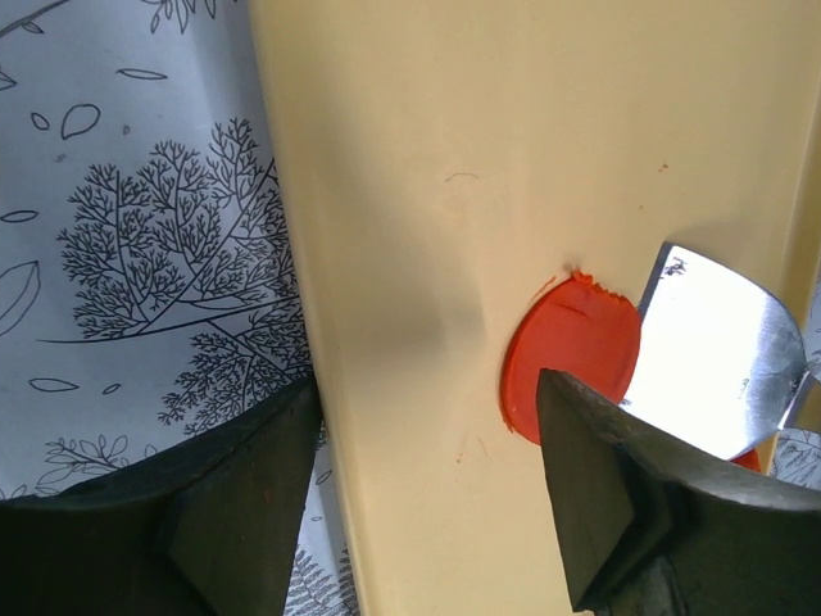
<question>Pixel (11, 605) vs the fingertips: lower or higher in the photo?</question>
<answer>lower</answer>
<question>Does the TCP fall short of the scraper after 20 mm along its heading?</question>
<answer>yes</answer>
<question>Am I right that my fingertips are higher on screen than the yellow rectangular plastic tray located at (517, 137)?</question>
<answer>no</answer>
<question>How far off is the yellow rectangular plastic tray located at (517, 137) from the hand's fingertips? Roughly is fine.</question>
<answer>approx. 72 mm</answer>
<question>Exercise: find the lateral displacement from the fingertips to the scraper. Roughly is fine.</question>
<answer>118 mm right</answer>
